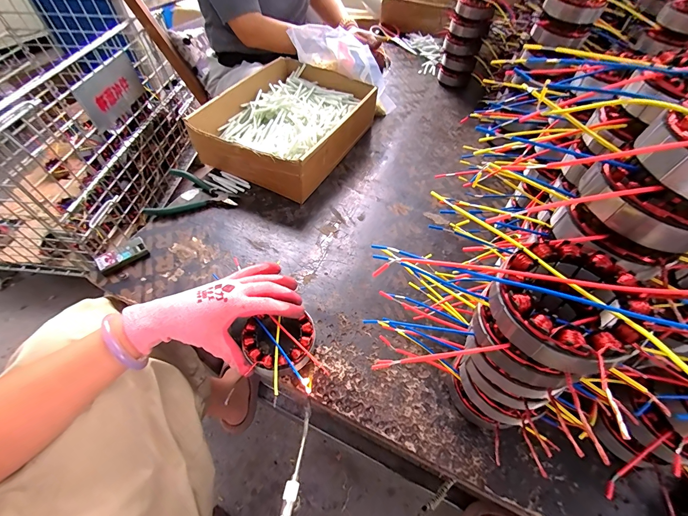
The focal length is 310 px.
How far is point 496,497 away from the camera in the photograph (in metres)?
0.318

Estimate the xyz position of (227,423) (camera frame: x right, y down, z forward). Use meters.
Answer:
(-0.258, 0.366, 0.686)

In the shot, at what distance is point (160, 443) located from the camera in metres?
0.389

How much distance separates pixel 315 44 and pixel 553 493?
0.844m

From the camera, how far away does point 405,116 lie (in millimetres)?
746

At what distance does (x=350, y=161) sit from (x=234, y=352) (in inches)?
17.34

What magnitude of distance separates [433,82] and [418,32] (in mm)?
268

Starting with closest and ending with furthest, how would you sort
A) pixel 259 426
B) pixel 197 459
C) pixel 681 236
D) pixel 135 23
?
pixel 681 236 < pixel 197 459 < pixel 259 426 < pixel 135 23

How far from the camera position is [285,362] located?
356 millimetres

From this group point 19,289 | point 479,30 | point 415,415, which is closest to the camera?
point 415,415

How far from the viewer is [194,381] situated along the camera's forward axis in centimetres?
53.3

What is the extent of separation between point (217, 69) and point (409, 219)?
2.620 ft

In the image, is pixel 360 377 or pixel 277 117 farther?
pixel 277 117

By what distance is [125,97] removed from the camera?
92.8 centimetres

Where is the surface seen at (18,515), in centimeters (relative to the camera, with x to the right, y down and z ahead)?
(-31.5, 25.0, 30.0)

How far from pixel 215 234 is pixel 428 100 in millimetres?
635

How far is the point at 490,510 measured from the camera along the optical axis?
58.3 cm

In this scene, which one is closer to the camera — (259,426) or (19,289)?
(259,426)

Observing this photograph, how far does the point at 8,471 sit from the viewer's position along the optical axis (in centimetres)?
29.3

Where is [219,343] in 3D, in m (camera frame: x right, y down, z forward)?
(-0.141, 0.097, 0.351)

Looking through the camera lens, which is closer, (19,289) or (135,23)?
(135,23)

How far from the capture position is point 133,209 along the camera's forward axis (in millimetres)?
1039

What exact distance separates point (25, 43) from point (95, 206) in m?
0.922
